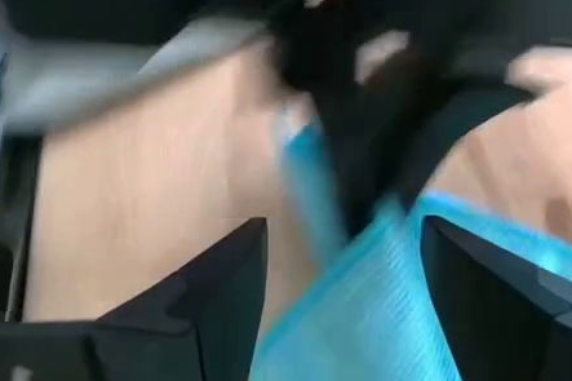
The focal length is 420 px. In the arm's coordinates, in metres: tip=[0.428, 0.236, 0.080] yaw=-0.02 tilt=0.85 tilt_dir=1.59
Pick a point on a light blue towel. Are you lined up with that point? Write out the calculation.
Light blue towel: at (355, 341)
Spot straight below the gripper: (340, 293)
Offset right in the picture ≈ 0.005 m
Offset up in the picture ≈ -0.019 m
Picture right, in the arm's axes = (cos(yaw), sin(yaw)) = (cos(-0.02), sin(-0.02)) = (1.000, -0.020)
Picture up, in the arm's axes = (-sin(yaw), cos(yaw)) = (0.020, 1.000)
Move = offset right * picture right + offset up * picture up = 0.005 * (1.000, -0.020) + (-0.019) * (0.020, 1.000) = (0.005, -0.019) m
Goal = tip + move = (0.428, 0.236) + (0.005, -0.019) = (0.433, 0.217) m
Length of the move = sqrt(0.005^2 + (-0.019)^2) = 0.01965 m
Lined up (within 0.02 m)? 0.01965 < 0.02, so yes
